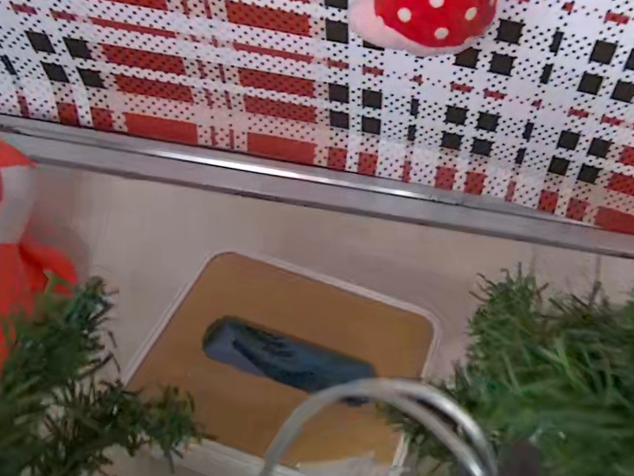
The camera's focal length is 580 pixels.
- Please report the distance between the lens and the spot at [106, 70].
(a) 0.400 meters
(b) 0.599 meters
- (b) 0.599 meters
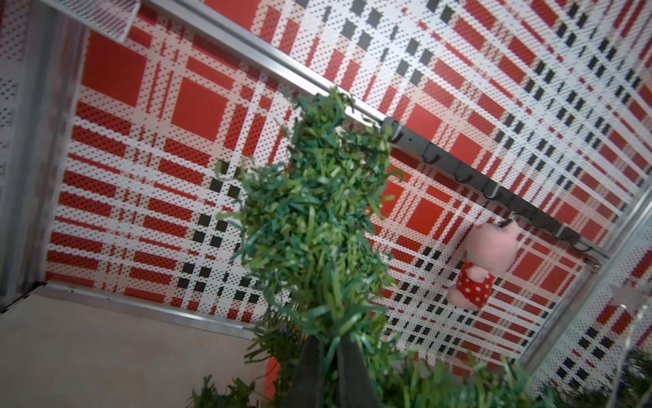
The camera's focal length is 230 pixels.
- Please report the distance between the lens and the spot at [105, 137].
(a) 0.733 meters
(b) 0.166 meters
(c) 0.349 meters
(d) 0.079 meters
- (c) 0.349 meters
